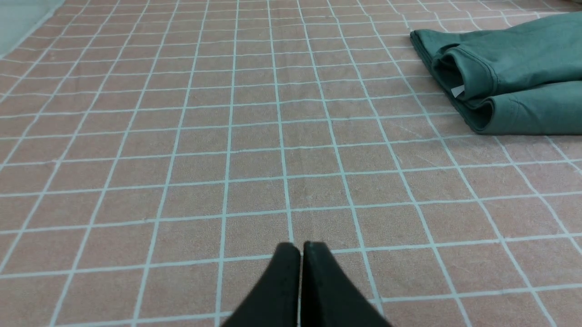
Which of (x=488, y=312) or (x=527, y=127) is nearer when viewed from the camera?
(x=488, y=312)

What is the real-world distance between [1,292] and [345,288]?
26.3cm

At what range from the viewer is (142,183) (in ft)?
1.092

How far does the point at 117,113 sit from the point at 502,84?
368 mm

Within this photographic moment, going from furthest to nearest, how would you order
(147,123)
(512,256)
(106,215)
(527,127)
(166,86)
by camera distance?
(166,86) > (147,123) > (527,127) > (106,215) > (512,256)

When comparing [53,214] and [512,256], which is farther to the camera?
[53,214]

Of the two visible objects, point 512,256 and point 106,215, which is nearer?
point 512,256

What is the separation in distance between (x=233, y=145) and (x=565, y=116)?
290mm

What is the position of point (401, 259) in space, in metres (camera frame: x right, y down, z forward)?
(0.071, 0.060, 0.271)

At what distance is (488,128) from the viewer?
36.0 centimetres

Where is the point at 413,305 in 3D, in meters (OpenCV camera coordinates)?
(0.072, 0.082, 0.245)

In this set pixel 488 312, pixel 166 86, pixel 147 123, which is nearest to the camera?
pixel 488 312

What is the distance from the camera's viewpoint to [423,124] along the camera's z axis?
38.9 cm

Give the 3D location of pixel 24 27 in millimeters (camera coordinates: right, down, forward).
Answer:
(-392, -207, 599)

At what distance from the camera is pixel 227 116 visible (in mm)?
406

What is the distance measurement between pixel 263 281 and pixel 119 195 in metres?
0.265

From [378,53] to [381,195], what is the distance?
0.251 m

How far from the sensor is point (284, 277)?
93mm

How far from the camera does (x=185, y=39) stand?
1.796 feet

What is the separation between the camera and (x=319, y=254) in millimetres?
107

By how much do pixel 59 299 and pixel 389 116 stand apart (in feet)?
1.011

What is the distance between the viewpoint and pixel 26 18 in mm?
629

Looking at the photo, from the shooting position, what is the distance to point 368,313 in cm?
7.9
